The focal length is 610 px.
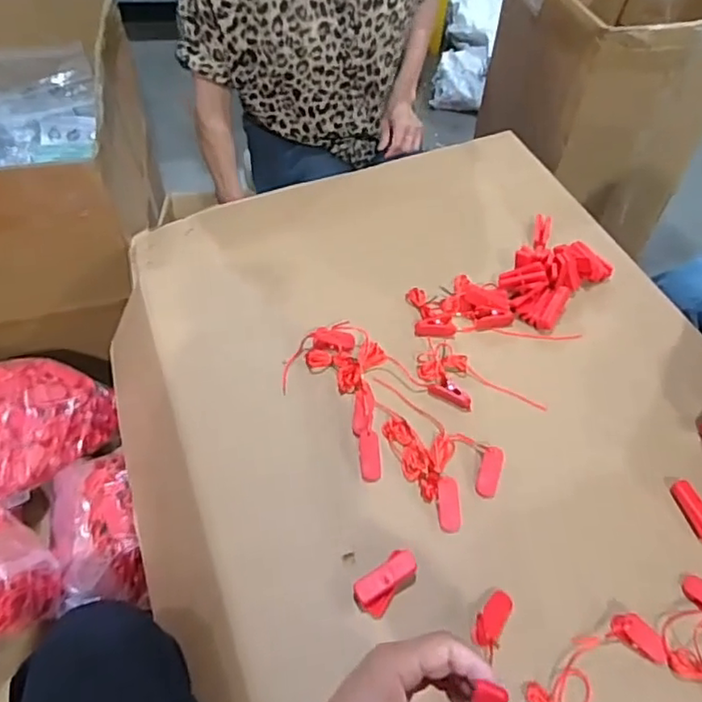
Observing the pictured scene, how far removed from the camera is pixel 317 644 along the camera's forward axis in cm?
56.9

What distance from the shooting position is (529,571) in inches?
24.04

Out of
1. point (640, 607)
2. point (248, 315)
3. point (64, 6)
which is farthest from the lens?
point (64, 6)

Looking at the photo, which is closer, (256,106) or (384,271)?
(384,271)

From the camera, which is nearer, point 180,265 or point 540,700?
point 540,700

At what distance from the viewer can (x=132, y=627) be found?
0.593 meters

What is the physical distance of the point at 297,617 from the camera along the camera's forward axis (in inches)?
22.89

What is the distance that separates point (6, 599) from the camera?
66.5 cm

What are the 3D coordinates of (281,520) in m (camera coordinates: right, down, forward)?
(-0.067, 0.165, 0.628)

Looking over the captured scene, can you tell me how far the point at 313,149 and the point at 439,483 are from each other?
0.628m

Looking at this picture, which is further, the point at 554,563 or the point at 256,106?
the point at 256,106

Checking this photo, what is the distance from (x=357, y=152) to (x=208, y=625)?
0.743 metres

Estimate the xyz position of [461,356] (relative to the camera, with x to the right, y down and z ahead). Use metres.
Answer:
(0.131, 0.004, 0.718)

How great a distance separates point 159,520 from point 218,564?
120 mm

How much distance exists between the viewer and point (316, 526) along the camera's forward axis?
0.625m

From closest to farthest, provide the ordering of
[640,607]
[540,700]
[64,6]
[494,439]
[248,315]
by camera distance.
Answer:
[540,700] < [640,607] < [494,439] < [248,315] < [64,6]

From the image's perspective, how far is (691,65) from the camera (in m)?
0.954

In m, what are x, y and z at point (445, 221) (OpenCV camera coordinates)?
(0.136, -0.188, 0.857)

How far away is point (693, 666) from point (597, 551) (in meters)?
0.118

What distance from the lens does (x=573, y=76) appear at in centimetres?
94.0

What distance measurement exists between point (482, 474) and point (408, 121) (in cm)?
61.6

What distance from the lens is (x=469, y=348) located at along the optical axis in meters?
0.723

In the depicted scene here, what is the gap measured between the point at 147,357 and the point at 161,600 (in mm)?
265
